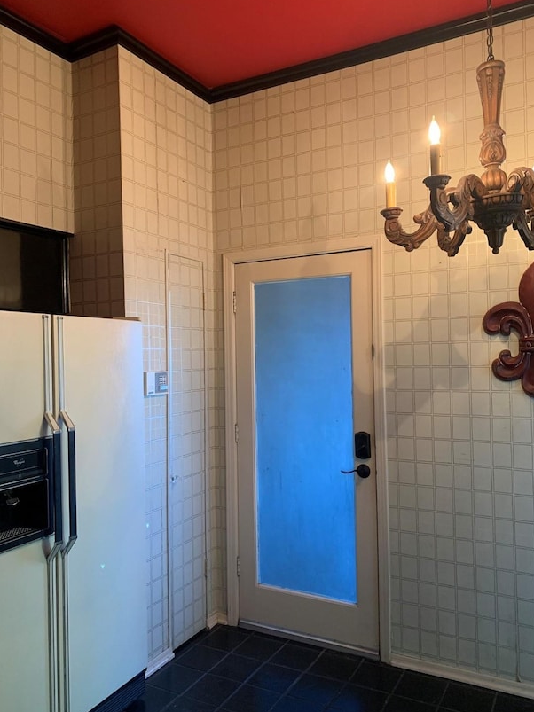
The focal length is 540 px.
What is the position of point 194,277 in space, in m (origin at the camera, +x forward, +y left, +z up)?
(3.09, 0.41, 0.45)

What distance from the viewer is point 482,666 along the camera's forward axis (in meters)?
2.53

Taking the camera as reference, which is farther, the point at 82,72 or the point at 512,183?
the point at 82,72

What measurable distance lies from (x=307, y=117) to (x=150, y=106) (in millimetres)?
833

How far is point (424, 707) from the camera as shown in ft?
7.83

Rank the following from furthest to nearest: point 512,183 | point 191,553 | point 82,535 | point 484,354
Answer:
1. point 191,553
2. point 484,354
3. point 82,535
4. point 512,183

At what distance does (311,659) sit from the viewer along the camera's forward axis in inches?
110

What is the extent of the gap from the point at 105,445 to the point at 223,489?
1.12 m

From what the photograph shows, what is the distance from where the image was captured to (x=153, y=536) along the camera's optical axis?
274 cm

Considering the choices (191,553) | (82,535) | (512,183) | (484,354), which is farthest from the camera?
(191,553)

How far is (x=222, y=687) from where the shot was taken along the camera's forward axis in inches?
101

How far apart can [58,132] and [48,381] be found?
1420 mm

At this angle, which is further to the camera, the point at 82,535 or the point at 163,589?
the point at 163,589

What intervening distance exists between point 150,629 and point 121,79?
8.83 ft

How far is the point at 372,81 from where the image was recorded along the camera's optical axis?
277cm

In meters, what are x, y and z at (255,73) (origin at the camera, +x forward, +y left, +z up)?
(3.02, 0.06, 1.58)

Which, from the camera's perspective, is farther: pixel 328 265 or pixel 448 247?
pixel 328 265

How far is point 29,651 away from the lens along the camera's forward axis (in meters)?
1.93

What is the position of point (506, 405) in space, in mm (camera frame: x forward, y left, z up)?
(2479, -1090, -226)

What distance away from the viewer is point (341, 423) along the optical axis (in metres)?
2.87

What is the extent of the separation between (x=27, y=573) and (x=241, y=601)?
5.07ft

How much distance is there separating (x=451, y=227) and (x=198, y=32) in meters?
1.88

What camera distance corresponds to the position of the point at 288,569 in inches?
119
